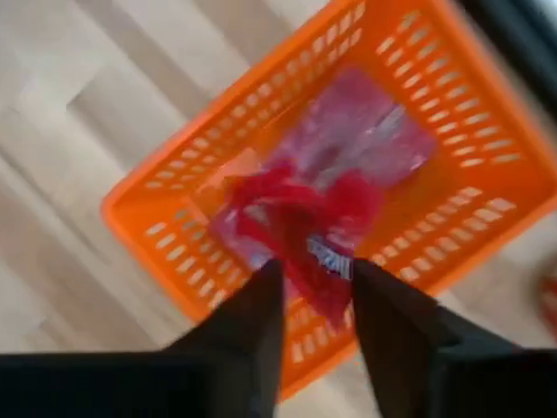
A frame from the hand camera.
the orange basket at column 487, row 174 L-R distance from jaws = 8 cm right
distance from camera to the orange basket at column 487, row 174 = 17 cm
